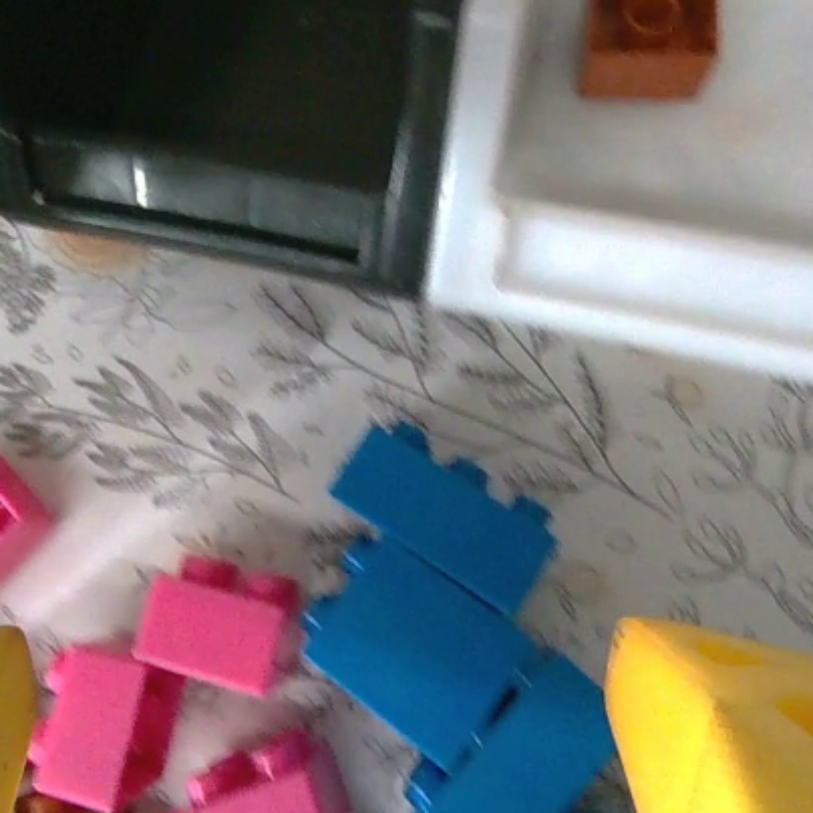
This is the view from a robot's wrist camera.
If I tell someone standing where the camera is to look left of the blue brick at <492, 546> to find the small orange-brown plastic brick at <653, 33>, is that correct advice?
Options: no | yes
no

After rotating the image 180 degrees, does the small orange-brown plastic brick at <653, 33> appear to the left of the blue brick at <492, 546>?
Options: yes | no
yes

If the image is covered over from the bottom upward, is the blue brick at <492, 546> hidden before the small orange-brown plastic brick at <653, 33>?
Options: no | yes
yes

